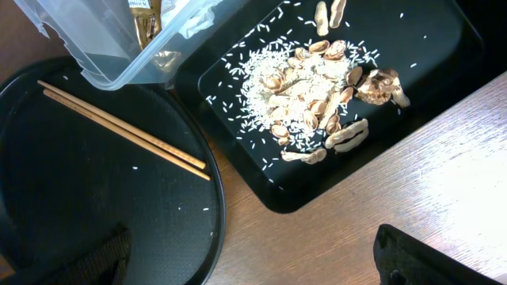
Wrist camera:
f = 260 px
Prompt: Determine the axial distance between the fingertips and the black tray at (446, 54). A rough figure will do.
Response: About 7 in.

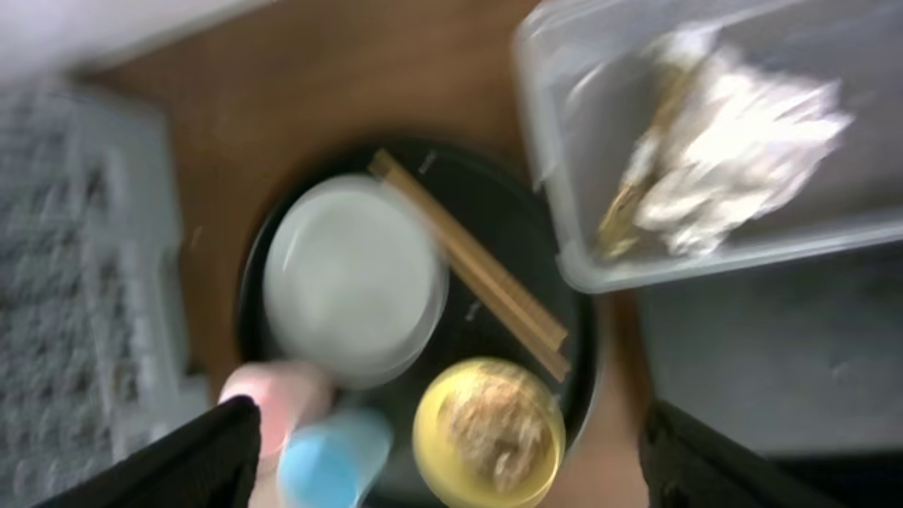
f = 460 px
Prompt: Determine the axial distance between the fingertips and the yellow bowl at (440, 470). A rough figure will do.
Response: About 8 in.

